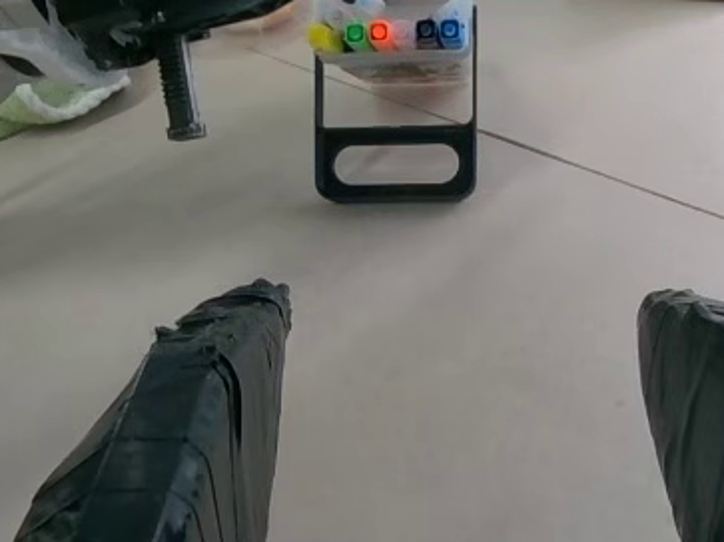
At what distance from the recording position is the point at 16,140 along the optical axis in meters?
0.486

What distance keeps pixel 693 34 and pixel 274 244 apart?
329mm

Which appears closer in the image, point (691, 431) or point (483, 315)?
point (691, 431)

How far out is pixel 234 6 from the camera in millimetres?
299

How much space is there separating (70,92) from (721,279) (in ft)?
1.274

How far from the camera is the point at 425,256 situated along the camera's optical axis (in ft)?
1.162

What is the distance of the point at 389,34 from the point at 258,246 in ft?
0.378

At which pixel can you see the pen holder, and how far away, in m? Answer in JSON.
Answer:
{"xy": [393, 62], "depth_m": 0.386}

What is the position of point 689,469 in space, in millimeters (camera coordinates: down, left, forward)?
(21, -35, 84)

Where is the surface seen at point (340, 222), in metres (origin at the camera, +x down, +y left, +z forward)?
(-0.024, 0.011, 0.382)

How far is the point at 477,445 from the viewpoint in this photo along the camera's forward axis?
0.879 ft

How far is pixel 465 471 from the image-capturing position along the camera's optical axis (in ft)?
0.855

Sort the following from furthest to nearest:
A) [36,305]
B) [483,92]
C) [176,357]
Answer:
[483,92]
[36,305]
[176,357]

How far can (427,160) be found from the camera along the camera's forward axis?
0.406 meters

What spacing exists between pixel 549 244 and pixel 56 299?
22.2cm

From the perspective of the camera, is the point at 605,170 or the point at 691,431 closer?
the point at 691,431

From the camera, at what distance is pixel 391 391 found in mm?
292

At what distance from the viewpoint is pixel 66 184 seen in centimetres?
43.7
